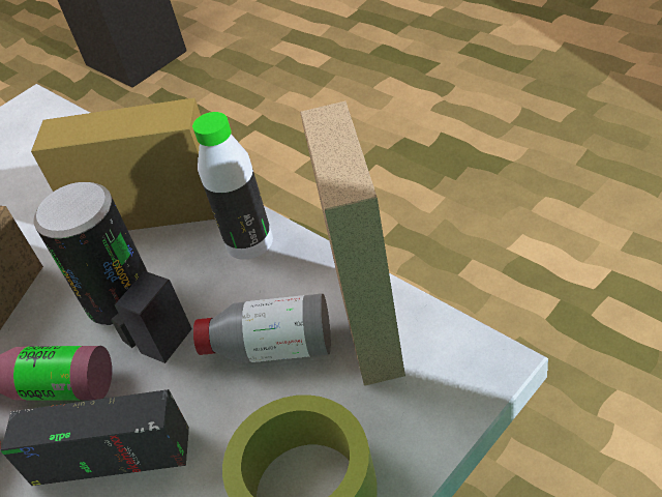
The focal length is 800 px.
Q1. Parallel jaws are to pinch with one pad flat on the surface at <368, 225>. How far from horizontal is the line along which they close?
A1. 0 degrees.

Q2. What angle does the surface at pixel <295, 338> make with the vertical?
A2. 30 degrees.

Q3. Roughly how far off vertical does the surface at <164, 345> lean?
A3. 0 degrees.

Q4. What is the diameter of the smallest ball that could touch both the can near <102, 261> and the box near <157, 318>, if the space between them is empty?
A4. 1.0 inches.

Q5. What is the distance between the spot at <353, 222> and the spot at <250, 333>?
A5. 6.7 inches.

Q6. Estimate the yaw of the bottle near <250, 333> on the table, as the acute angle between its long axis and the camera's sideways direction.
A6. 0 degrees.

